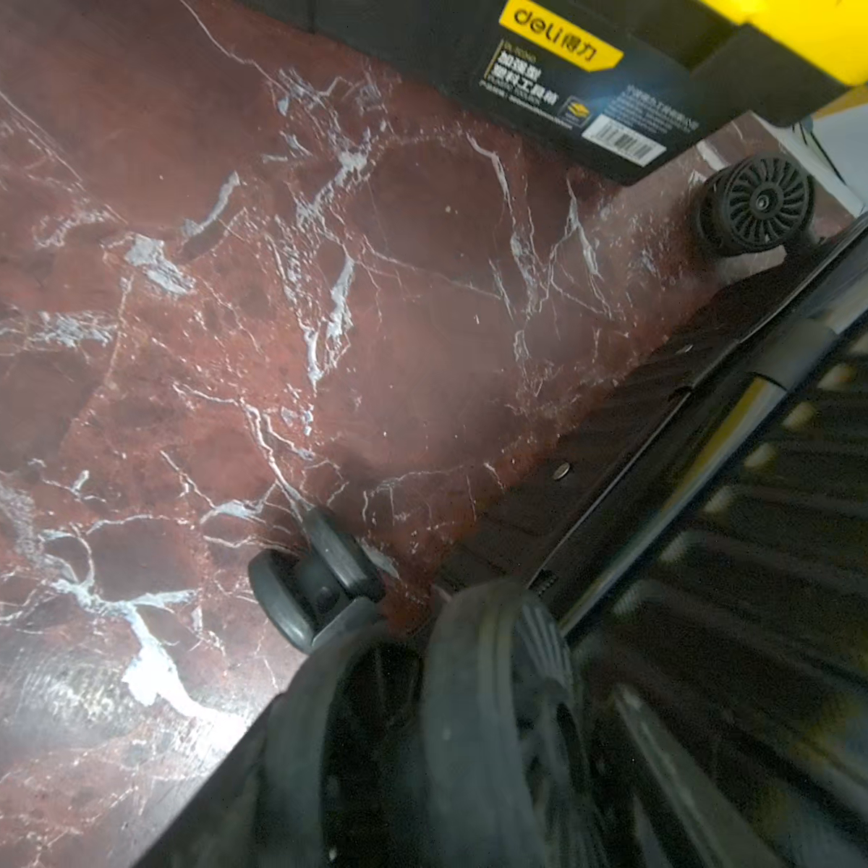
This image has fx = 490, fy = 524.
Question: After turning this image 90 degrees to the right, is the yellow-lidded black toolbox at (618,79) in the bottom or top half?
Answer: bottom

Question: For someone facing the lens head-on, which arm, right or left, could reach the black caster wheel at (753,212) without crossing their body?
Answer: left

